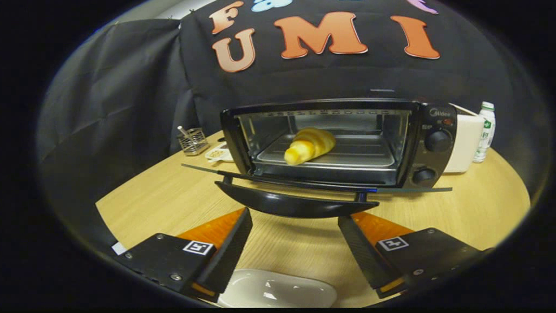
- Which is the more faraway one, the point at [164, 122] or the point at [171, 158]?
= point at [164, 122]
- Which is the more faraway one, the point at [365, 75] or the point at [280, 93]?
= point at [280, 93]
- Which is the more faraway one, the point at [433, 208] or the point at [207, 165]?
= point at [207, 165]
- does the point at [308, 245] sit further than 40 cm away from the lens
Yes or no?
= no
- Find the real distance, not the image one, between the point at [207, 165] and the point at [171, 158]. Give it in centimeters. Number only.
= 23.5
